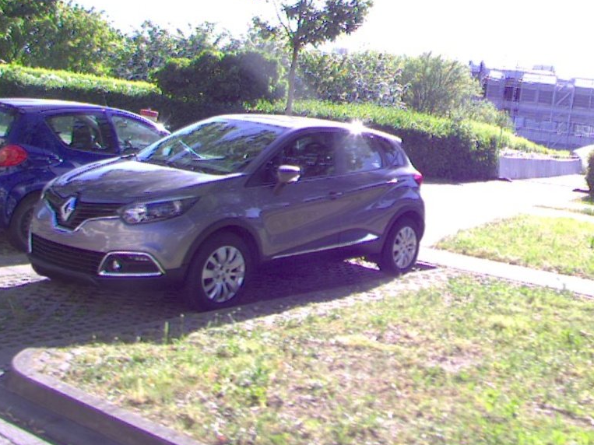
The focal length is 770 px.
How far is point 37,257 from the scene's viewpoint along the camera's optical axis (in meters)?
6.63

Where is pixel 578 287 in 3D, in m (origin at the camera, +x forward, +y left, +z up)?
(7.93, -3.01, -0.69)

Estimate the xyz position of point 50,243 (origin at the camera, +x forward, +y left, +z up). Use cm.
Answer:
(640, 184, -14)

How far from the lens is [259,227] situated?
661 centimetres

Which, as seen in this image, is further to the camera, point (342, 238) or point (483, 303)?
point (342, 238)

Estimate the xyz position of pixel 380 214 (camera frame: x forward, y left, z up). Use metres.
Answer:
(7.87, -0.86, 0.08)

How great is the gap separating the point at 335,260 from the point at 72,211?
96.4 inches

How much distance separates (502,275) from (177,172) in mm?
3785

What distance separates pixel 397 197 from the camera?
8062 millimetres

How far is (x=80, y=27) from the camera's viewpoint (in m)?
52.8

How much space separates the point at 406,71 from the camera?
52653 millimetres

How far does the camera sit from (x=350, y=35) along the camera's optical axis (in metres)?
19.1

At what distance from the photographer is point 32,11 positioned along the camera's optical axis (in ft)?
80.2

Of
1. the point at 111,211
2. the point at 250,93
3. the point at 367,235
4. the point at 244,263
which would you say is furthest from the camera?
the point at 250,93

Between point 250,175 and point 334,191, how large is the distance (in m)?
0.98

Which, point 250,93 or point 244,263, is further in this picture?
point 250,93

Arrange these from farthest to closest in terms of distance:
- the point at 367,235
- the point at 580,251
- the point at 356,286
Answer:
the point at 580,251, the point at 367,235, the point at 356,286

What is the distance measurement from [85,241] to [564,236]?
7.87 metres

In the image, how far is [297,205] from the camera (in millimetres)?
6914

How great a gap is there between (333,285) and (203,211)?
6.74 ft

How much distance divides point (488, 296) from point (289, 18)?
13.6m

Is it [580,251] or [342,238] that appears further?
[580,251]

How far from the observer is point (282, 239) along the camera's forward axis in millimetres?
6904
